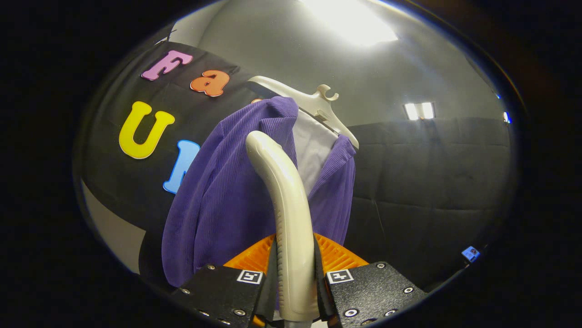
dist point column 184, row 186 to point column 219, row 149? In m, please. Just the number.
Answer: 0.078
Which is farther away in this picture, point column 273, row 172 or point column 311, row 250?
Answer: point column 273, row 172
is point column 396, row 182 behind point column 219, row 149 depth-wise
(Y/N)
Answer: Y
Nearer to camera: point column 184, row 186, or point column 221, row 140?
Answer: point column 184, row 186
